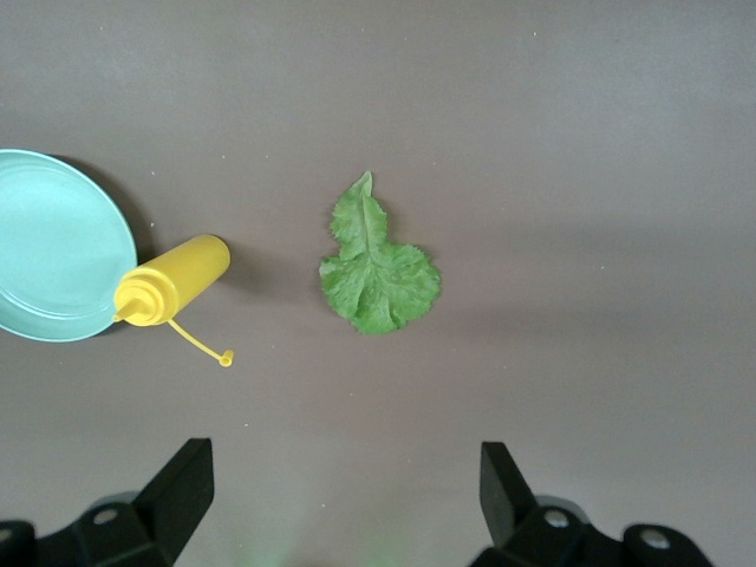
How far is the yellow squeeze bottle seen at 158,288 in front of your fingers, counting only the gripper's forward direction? Roughly 18.5 cm ahead of the tips.
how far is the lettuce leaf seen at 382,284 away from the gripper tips My estimate: 32.7 cm.
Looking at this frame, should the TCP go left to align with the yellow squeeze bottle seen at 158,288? Yes.
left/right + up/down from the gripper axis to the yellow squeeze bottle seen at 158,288 You'd move 15.5 cm left and 3.6 cm up.
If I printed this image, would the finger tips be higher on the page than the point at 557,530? Yes.
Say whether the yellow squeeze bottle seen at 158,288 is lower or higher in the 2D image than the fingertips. In the 2D image, the yellow squeeze bottle seen at 158,288 appears higher than the fingertips.
